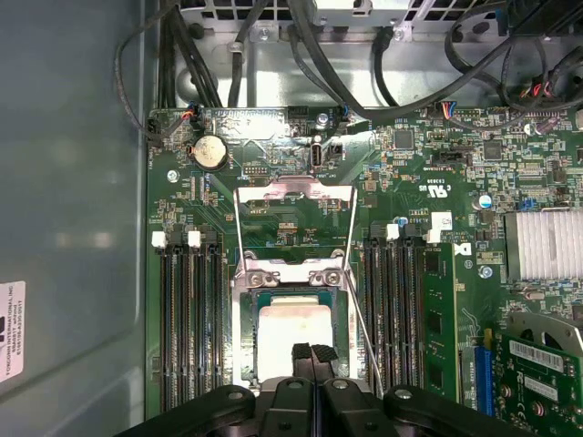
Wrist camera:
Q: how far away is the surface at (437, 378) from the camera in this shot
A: 20.2 cm
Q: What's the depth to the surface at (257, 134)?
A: 22.9 cm
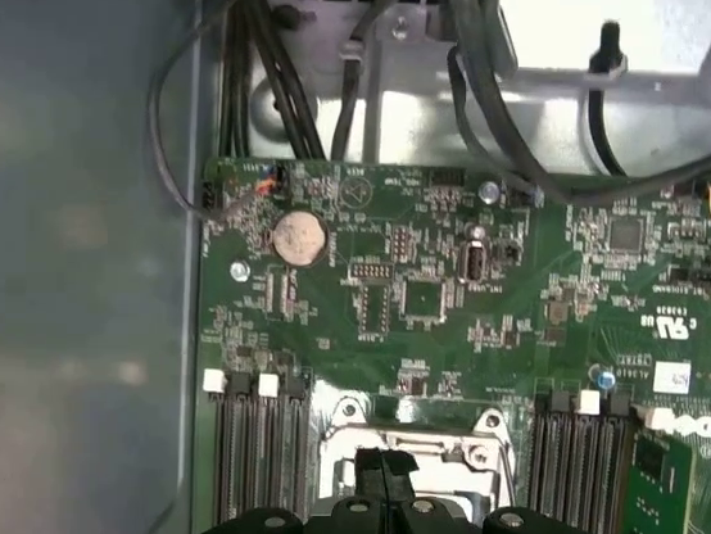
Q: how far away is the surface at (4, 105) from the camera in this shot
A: 9.9 cm
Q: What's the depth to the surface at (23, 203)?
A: 10.5 cm
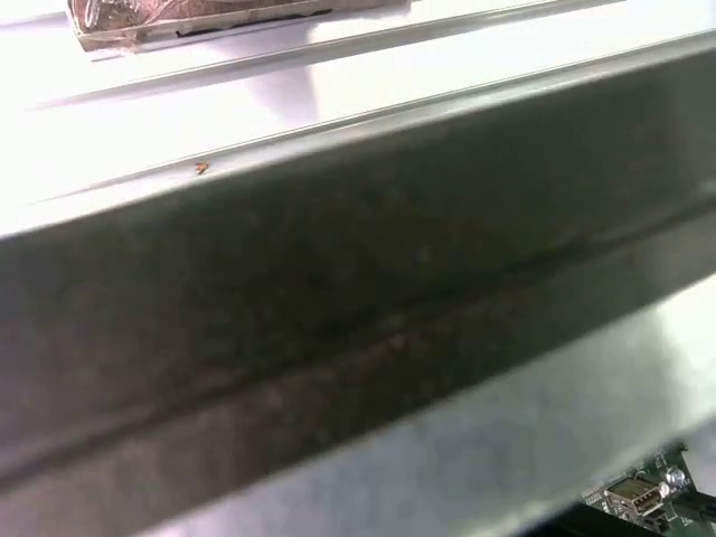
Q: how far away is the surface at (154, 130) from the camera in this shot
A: 19.4 cm
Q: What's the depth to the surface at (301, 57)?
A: 21.3 cm
